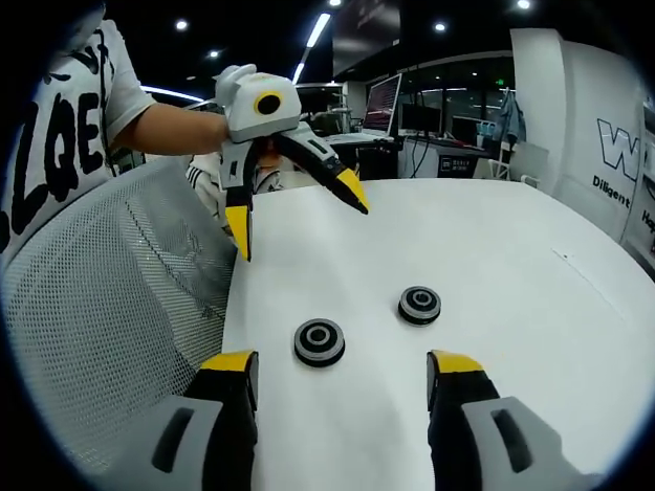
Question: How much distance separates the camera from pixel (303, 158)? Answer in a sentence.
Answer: In this image, the depth of pixel (303, 158) is roughly 21.8 cm.

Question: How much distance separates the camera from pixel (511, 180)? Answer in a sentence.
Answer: In this image, the depth of pixel (511, 180) is roughly 156.0 cm.

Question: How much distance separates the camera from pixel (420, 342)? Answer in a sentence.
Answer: In this image, the depth of pixel (420, 342) is roughly 17.5 cm.

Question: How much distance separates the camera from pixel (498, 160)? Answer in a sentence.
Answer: In this image, the depth of pixel (498, 160) is roughly 160.8 cm.

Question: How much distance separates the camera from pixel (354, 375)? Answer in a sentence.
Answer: In this image, the depth of pixel (354, 375) is roughly 15.6 cm.

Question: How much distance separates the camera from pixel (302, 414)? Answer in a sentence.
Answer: In this image, the depth of pixel (302, 414) is roughly 12.9 cm.

